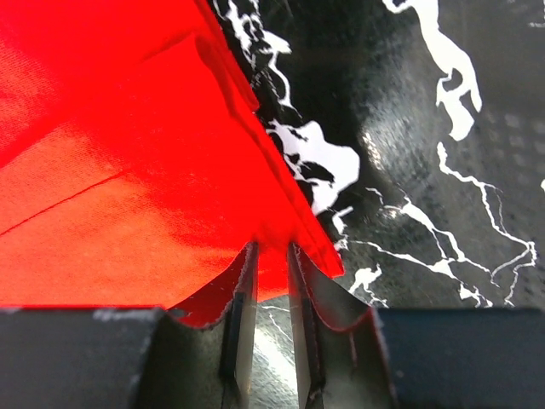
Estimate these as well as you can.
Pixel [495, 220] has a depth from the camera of 13.5 cm.
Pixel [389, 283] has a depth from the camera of 15.7 cm.
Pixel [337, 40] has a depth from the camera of 10.9 cm.
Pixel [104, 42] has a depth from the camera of 11.4 cm.
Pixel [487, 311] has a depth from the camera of 3.4 cm.
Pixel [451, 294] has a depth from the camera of 15.7 cm.
